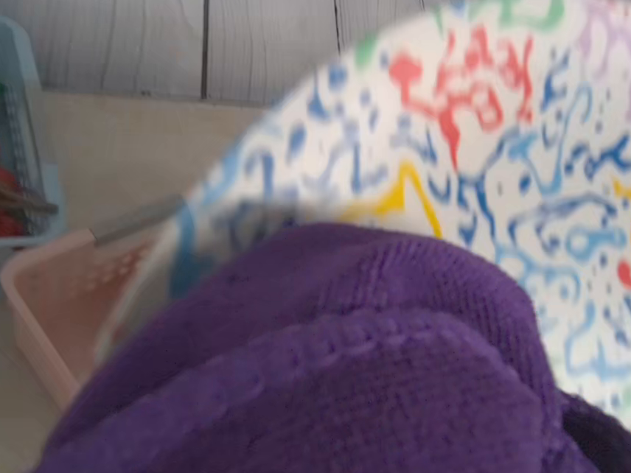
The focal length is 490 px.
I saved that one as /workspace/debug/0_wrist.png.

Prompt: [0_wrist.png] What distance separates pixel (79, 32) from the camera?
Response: It's 0.492 m away.

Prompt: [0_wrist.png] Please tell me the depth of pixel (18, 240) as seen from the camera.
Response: I'd say 0.326 m.

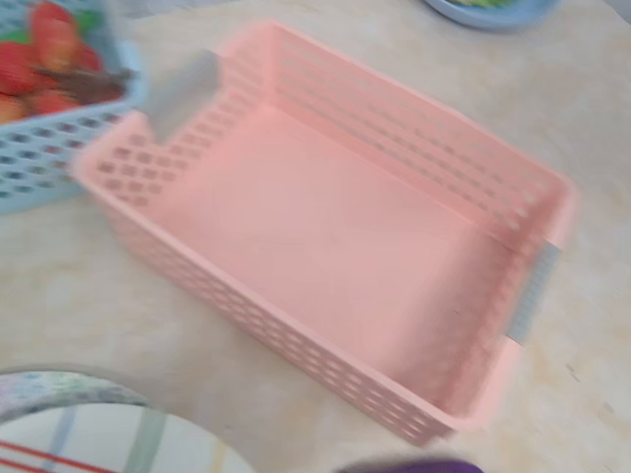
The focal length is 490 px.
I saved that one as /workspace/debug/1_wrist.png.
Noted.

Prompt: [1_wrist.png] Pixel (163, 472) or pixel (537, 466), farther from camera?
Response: Pixel (537, 466) is deeper.

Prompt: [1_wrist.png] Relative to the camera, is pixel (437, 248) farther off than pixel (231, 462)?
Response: Yes.

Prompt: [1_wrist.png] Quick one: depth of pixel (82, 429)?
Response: It's about 0.287 m away.

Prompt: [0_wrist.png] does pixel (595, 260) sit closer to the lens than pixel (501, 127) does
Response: No.

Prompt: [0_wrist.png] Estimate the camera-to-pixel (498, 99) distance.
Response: Roughly 0.108 m from the viewpoint.

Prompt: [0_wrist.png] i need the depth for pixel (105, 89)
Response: 0.538 m, roughly.

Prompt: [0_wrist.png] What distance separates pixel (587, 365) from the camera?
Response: I'd estimate 0.135 m.

